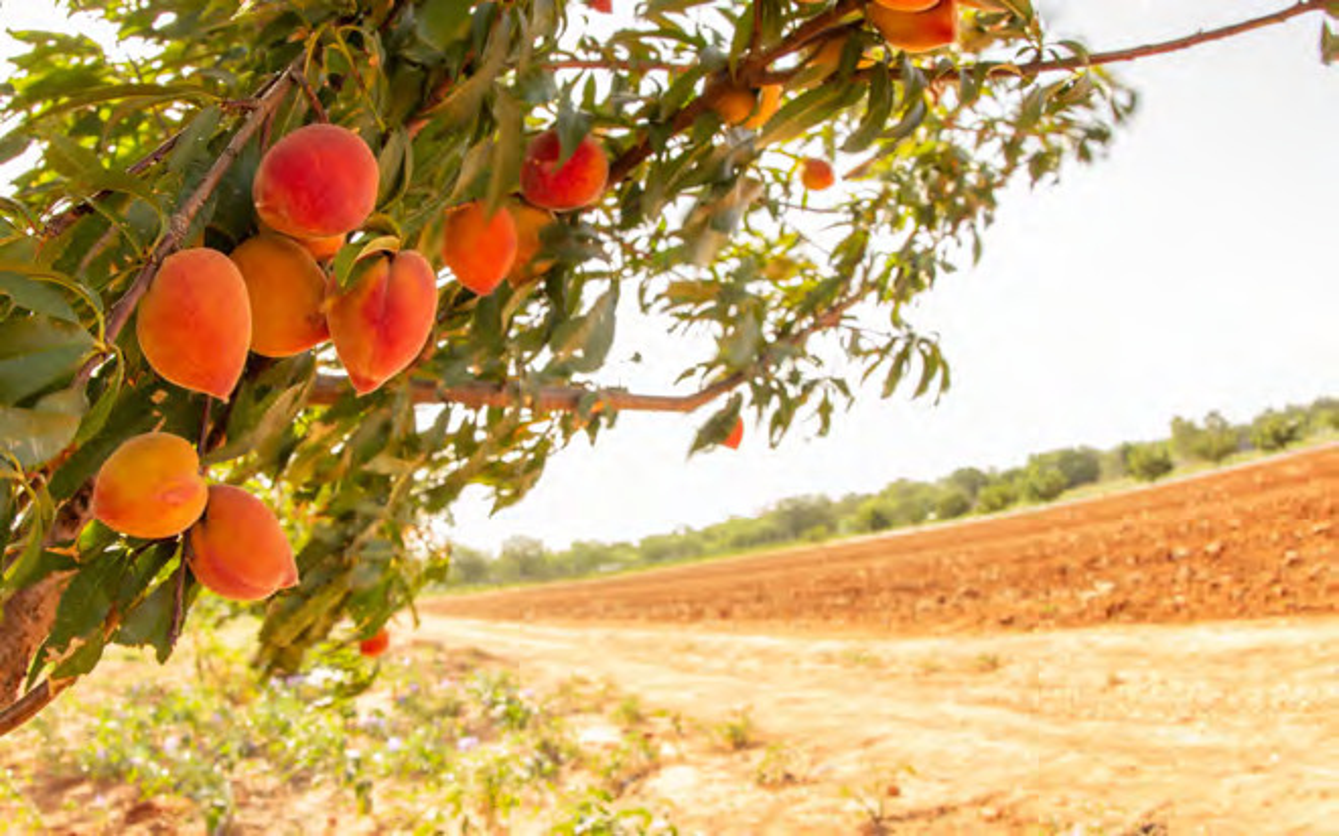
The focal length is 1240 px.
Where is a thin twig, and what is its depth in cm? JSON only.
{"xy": [195, 203], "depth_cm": 61.6}
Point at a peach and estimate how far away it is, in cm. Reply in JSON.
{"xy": [197, 321], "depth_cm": 61.0}
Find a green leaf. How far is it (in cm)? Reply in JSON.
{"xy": [506, 153], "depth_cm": 84.9}
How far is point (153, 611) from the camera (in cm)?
72.9
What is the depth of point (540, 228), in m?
1.106
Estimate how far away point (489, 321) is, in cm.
110.9
